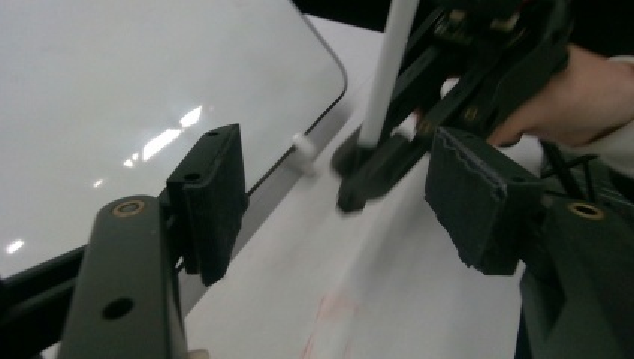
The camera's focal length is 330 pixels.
Query: How far do you reckon the point at (248, 103) is from the point at (355, 75)? Measure in inches. A rough figure will do. Don't use digits.
Result: Eight inches.
Query: please estimate depth for the point at (492, 317)
Measure in inches. A rough figure will do. Don't use digits.
Result: Eight inches.
Query: Which would the camera see as farther away: the point at (355, 75) or the point at (248, 267)?
Result: The point at (355, 75).
Query: How far away from the viewer does the point at (248, 103) sit? Measure in inches. A rough figure will do. Don't use digits.
Result: Ten inches.
Query: I'd like to know the distance between the point at (556, 307) and the point at (492, 317). Measure in inches. A rough figure will do. Don't use digits.
Result: Seven inches.
Query: How far off is the point at (248, 267) from the point at (438, 48)? Measure in inches. A rough figure will do. Don't use digits.
Result: Seven inches.
Query: How far away from the viewer does the point at (266, 59) sit? Measure in inches. A rough figure will do. Don't use digits.
Result: Eleven inches.
